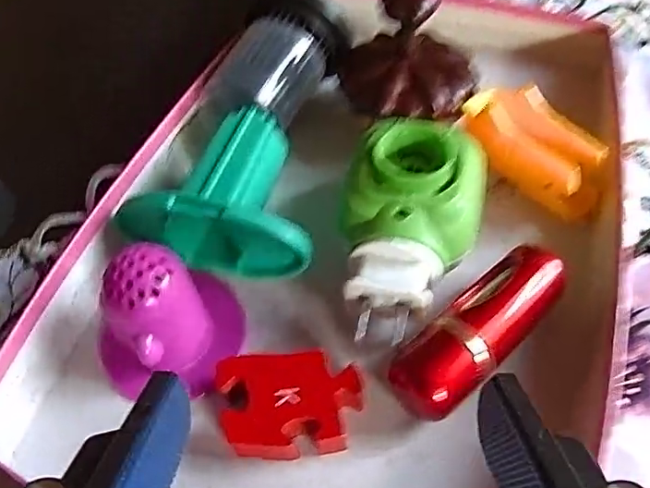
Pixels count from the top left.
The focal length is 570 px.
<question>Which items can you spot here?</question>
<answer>There's a red puzzle piece, a shiny red tube, a green plug-in device, a purple piece with holes in its top, a green plunger-like piece with a clear and black part, an orange object and a dark brown fluted object, all in a box.</answer>
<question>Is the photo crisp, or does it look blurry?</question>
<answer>It looks somewhat soft and blurry, especially toward the edges.</answer>
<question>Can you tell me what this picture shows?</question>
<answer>It shows an assortment of colourful small objects lying in a shallow box with a pale interior, with the dark tips of a gripper reaching in from the bottom.</answer>
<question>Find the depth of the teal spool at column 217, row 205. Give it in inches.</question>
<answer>7.6 inches</answer>
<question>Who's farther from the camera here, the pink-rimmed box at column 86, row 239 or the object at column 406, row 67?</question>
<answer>the object at column 406, row 67</answer>
